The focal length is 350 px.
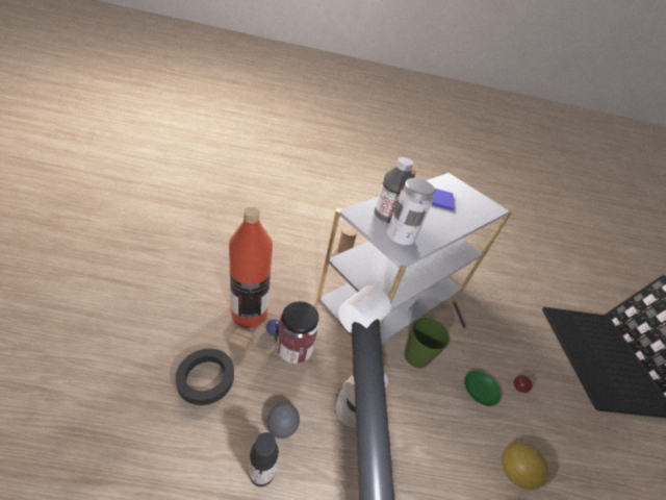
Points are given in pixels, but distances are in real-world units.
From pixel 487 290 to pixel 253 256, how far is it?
754 millimetres

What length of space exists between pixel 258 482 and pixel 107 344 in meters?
0.433

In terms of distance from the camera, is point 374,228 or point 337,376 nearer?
point 374,228

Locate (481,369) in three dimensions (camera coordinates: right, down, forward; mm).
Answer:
(365, 293, 869)

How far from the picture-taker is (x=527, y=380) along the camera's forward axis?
0.820 m

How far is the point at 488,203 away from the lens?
88.3cm

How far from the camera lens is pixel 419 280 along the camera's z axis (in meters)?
0.842

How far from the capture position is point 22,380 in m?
0.672

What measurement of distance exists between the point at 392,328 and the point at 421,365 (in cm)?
11.7

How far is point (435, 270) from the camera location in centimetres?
88.0

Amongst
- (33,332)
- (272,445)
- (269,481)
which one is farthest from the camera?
(33,332)

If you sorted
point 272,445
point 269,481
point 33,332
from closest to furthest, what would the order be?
1. point 272,445
2. point 269,481
3. point 33,332

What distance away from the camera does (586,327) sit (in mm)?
1022

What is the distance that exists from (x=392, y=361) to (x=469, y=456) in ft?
0.783

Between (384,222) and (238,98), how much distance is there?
4.877ft

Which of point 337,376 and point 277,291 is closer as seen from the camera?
point 337,376

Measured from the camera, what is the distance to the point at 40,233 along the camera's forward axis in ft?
3.114

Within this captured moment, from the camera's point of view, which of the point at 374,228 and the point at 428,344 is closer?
the point at 374,228

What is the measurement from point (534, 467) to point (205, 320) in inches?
28.89

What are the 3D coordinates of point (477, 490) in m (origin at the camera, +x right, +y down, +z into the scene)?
(0.272, 0.452, 0.666)

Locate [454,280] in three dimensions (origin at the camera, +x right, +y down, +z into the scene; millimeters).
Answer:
(375, 95, 1094)

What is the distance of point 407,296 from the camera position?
2.614 ft

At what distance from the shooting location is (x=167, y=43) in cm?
237.3
